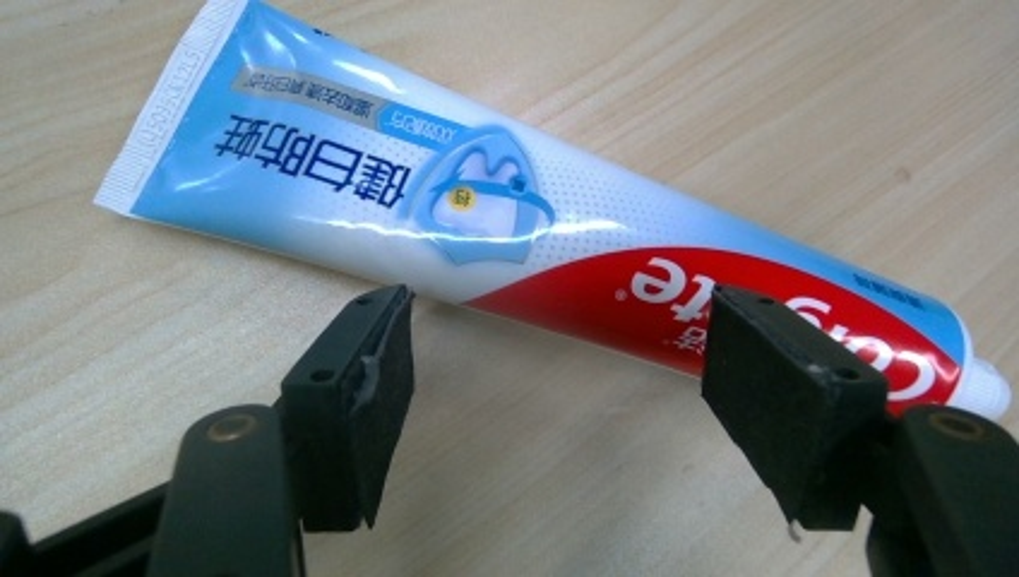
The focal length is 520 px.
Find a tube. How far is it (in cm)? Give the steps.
Pixel: (517, 241)
Opposite edges: (151, 96), (966, 325)
Size in the image = √((966 - 151)² + (325 - 96)²) = 847 px
Actual size ≈ 19.2 cm
Depth = focal length · actual size / size in the image = 520 · 19.2 / 847 = 11.8 cm
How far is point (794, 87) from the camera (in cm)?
16.6
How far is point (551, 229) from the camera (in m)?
0.110
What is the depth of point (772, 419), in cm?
7.8
